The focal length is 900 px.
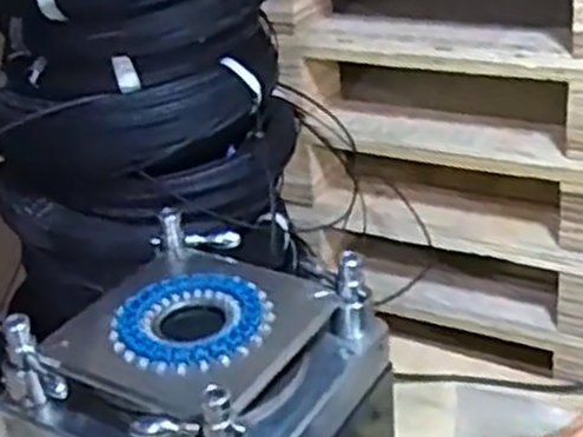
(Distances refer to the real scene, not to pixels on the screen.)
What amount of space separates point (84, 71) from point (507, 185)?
20.91 inches

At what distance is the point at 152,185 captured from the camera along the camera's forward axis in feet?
3.009

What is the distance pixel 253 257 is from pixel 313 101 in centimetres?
22.1

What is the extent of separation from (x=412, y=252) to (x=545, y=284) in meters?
0.179

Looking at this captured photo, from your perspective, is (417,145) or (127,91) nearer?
(127,91)

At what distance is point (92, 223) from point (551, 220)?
0.528m

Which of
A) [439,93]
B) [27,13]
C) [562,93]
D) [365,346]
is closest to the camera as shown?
[365,346]

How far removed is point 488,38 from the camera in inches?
40.31

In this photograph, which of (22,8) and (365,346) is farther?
(22,8)

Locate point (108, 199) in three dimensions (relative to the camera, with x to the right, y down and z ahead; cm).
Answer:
(-18.9, -2.0, 92.7)

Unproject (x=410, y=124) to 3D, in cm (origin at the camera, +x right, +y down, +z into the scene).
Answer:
(14.9, -11.8, 112.1)

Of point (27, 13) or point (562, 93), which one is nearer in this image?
point (27, 13)

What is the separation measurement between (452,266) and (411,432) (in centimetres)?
36.1

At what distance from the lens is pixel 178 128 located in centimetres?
91.5

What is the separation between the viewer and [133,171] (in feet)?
2.990

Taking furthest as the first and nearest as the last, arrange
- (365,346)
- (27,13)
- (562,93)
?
1. (562,93)
2. (27,13)
3. (365,346)

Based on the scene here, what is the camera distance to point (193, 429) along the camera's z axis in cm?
56.3

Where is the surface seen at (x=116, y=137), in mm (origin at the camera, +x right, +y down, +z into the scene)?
(-178, -83, 905)

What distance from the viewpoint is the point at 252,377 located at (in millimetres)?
610

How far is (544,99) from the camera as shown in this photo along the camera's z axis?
1.004m

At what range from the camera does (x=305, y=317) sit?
0.663 metres

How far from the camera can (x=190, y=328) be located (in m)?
0.694

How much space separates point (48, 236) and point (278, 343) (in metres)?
0.393
